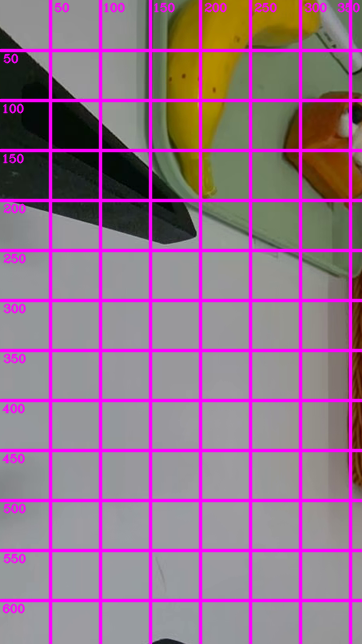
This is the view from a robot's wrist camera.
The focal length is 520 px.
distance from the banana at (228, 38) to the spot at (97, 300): 15 centimetres
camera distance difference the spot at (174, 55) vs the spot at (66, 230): 4 centimetres
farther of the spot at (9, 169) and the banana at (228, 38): The banana at (228, 38)
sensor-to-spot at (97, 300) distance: 24 centimetres
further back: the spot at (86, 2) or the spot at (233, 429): The spot at (233, 429)
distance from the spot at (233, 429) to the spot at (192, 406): 4 centimetres
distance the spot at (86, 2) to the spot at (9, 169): 22 centimetres
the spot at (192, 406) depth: 29 centimetres
